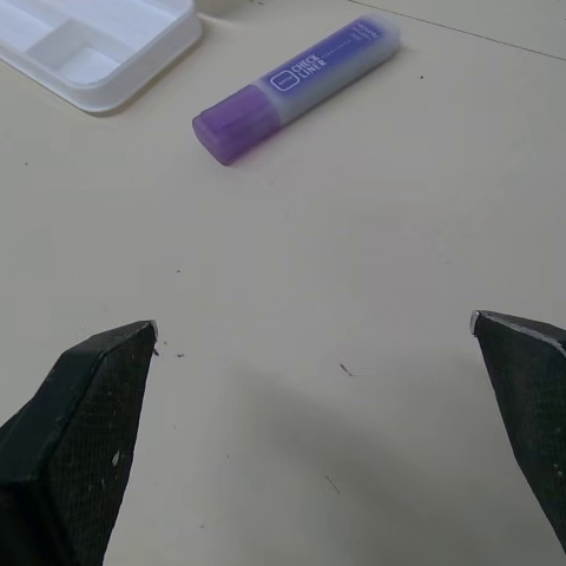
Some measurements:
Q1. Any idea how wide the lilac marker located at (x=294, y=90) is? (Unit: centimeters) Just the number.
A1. 2.4

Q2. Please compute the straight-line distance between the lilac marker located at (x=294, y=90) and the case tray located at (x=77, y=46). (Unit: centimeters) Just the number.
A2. 14.2

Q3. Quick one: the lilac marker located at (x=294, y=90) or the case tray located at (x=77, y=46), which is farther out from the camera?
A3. case tray

